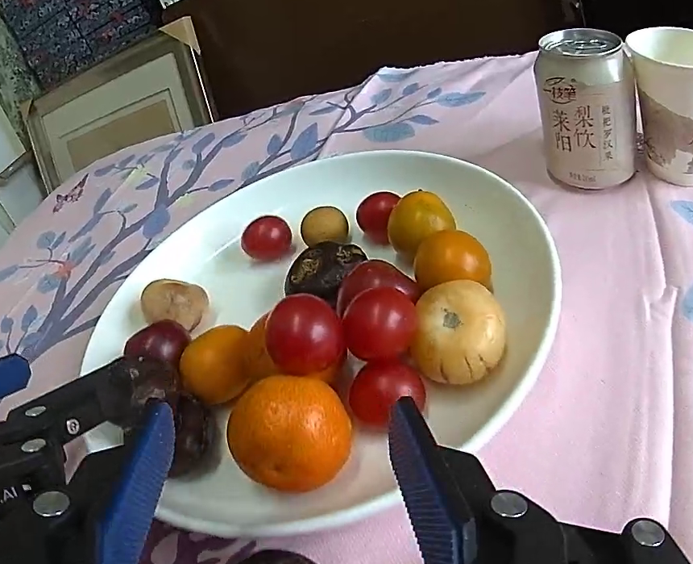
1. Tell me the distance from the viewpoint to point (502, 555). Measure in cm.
around 7.3 centimeters
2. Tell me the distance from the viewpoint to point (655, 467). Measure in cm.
around 15.7 centimeters
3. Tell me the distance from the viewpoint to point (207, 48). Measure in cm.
around 106.7 centimeters
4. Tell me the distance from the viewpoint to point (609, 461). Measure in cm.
around 16.7 centimeters
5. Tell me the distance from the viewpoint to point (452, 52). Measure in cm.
around 96.3 centimeters
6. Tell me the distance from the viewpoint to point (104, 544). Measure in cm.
around 6.7 centimeters
